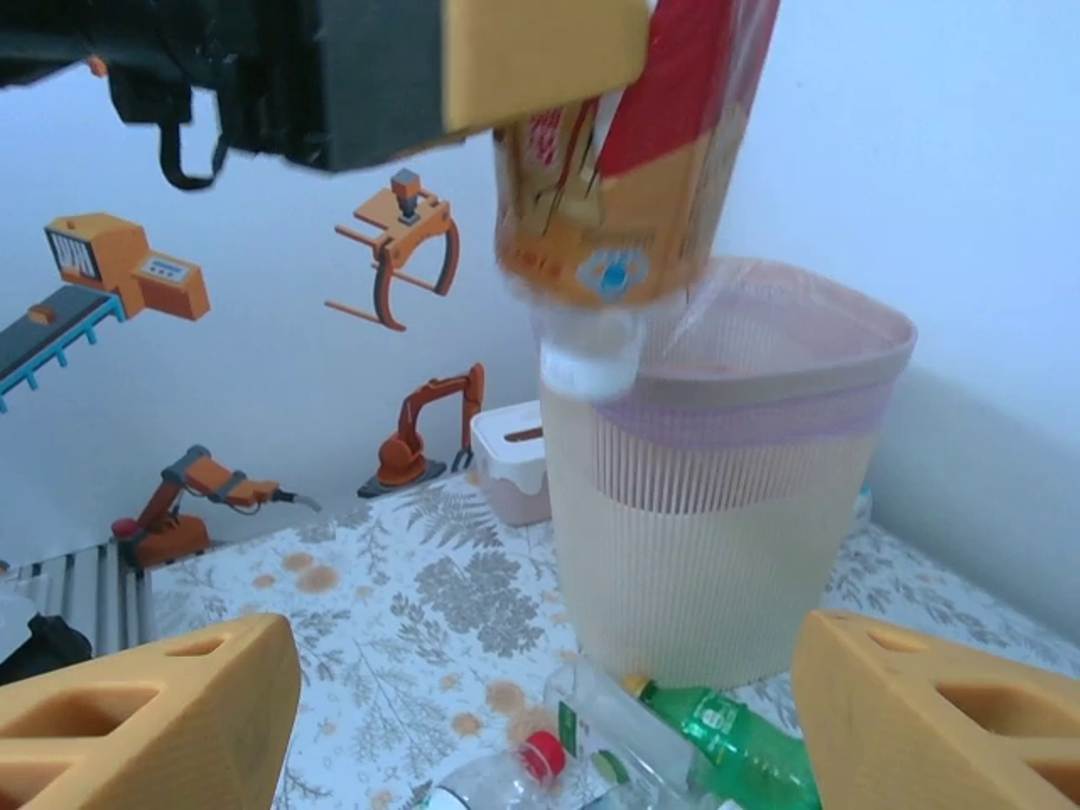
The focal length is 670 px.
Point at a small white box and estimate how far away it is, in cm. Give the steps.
Position in the image: (508, 434)
Edge pixels: (504, 409), (518, 525)
Size in pixels = sqrt((518 - 504)**2 + (525 - 409)**2) = 117 px
Actual size ~ 14.1 cm
Distance from the camera = focal length * actual size / size in pixels = 670 * 14.1 / 117 = 80.7 cm
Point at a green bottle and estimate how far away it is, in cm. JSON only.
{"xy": [763, 772], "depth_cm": 43.5}
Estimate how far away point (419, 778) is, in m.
0.482
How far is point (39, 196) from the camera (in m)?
0.580
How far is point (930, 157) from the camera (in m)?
0.641
